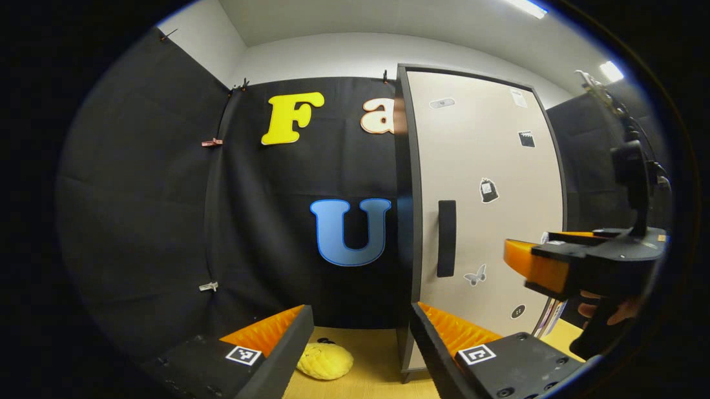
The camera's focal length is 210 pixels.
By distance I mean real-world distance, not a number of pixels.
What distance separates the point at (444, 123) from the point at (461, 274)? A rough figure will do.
around 0.32 meters

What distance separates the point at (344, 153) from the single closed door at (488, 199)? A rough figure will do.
around 0.62 meters

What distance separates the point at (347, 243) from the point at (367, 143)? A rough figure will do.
around 0.47 meters

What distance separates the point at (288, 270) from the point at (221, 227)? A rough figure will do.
around 0.37 meters

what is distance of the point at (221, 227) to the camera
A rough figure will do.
around 0.76 meters

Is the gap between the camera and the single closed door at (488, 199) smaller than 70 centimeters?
yes

